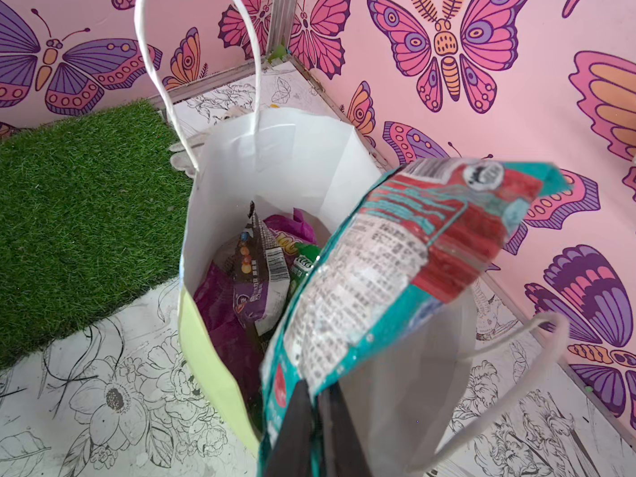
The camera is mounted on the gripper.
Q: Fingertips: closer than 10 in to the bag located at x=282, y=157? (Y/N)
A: Y
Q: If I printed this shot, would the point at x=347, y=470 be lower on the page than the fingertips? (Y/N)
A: Y
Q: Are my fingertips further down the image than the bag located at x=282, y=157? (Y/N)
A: Y
